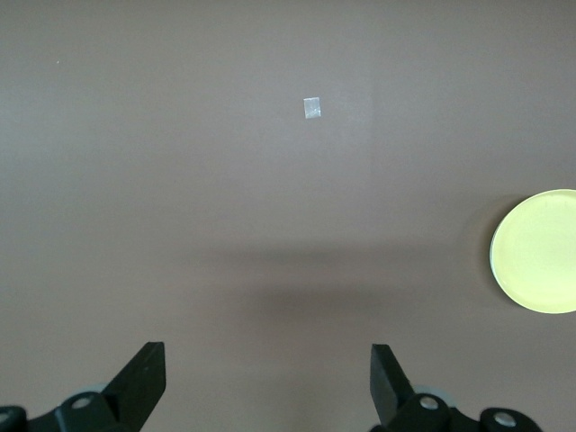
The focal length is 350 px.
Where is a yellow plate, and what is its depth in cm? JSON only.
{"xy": [533, 249], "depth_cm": 52.9}
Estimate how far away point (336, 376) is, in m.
0.589
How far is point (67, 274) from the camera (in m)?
0.609
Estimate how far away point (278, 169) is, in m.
0.553
